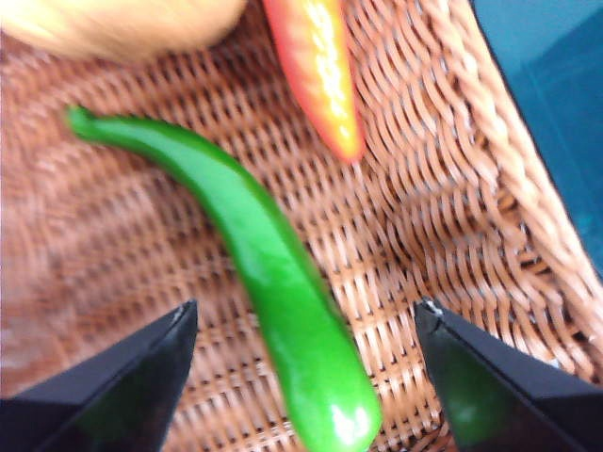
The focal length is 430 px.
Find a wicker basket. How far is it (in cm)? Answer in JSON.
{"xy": [448, 214], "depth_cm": 14.7}
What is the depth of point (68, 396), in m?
0.077
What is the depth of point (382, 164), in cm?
16.9
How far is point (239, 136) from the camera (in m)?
0.180
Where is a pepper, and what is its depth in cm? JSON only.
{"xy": [308, 27], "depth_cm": 15.1}
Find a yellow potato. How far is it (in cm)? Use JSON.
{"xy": [120, 30], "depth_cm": 14.4}
